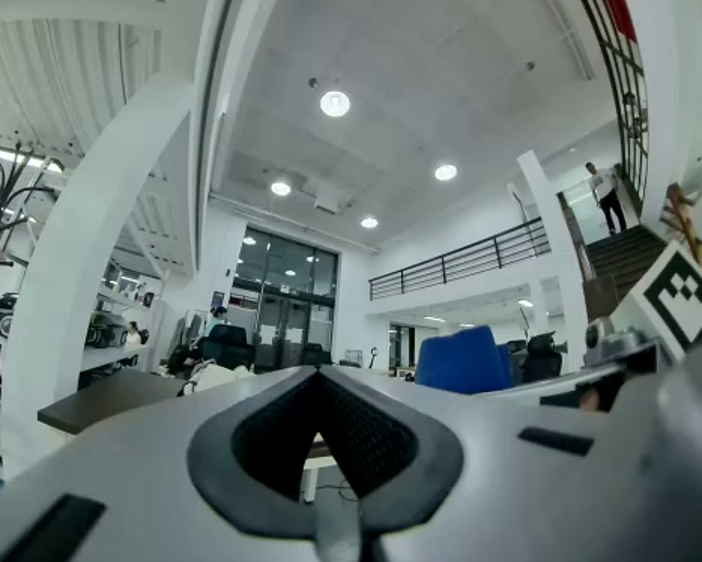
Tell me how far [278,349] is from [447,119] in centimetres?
736.8

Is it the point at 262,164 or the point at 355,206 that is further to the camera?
the point at 355,206

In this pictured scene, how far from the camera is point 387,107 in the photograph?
163.88 inches

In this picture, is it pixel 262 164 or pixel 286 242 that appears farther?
pixel 286 242

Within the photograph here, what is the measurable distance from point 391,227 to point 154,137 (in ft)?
25.758

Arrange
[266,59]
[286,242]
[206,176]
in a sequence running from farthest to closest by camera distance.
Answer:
[286,242] > [266,59] > [206,176]

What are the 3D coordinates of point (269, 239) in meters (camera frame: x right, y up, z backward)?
(-2.599, 1.321, -6.865)

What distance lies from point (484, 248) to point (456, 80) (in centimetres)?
378.1

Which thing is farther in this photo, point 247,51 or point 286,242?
point 286,242

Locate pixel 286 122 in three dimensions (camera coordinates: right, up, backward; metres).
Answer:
(-1.456, 3.799, -4.485)

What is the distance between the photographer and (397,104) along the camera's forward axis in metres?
4.081

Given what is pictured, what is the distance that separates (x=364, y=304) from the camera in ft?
25.882

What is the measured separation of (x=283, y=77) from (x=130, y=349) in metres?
5.312

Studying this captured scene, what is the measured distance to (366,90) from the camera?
12.506ft

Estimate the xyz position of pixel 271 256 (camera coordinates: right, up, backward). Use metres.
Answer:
(-2.499, 0.767, -6.786)

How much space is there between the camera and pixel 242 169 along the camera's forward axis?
573.3cm

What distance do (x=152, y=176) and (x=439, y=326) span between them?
29.238ft

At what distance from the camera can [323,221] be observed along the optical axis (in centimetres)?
777.9

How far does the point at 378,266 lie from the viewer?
8.235 meters

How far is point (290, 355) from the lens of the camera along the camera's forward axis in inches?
253.91

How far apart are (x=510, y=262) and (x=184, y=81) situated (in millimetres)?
5972

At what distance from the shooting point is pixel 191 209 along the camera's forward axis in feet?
7.553

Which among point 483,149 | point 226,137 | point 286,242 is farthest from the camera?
point 286,242
